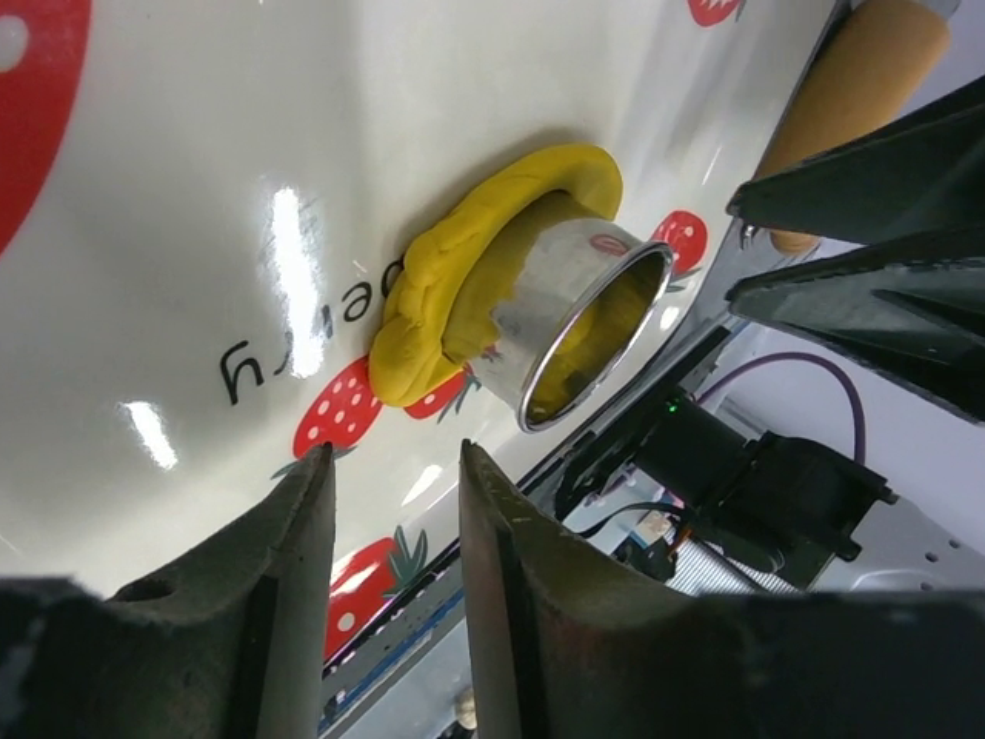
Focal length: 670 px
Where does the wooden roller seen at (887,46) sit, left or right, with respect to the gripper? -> right
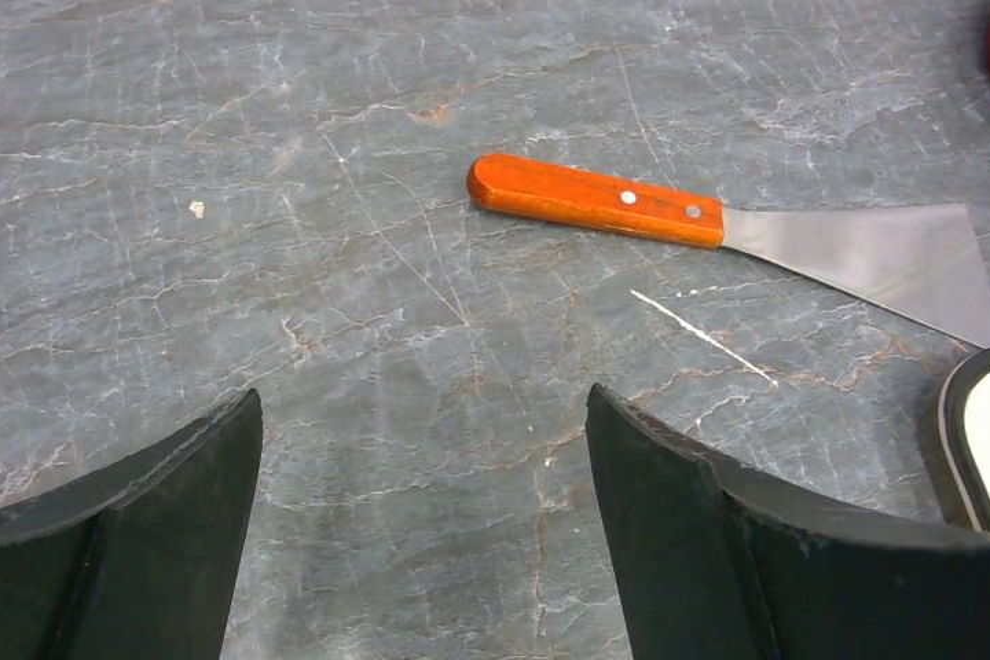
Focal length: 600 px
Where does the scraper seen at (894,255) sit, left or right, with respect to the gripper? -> right
